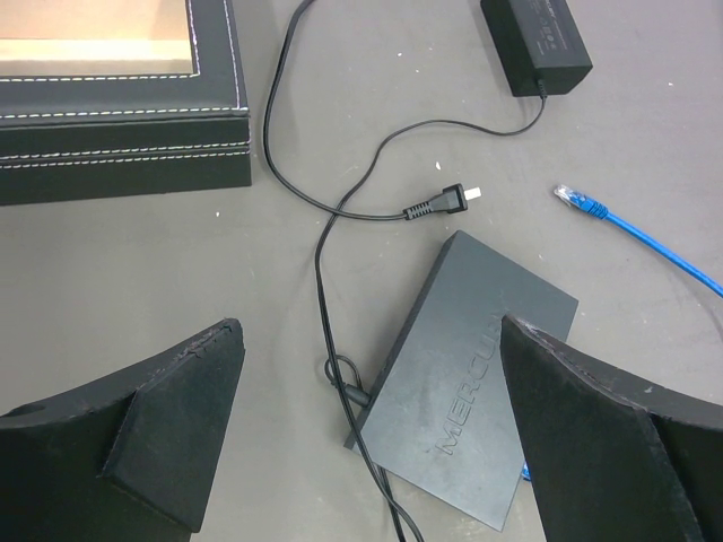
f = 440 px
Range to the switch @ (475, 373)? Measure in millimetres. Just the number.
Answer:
272
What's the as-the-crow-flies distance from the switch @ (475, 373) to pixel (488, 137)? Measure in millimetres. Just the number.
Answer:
198
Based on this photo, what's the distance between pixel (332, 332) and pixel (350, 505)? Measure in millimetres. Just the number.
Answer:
103
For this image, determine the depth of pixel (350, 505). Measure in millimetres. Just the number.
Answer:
259
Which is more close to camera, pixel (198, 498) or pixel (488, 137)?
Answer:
pixel (198, 498)
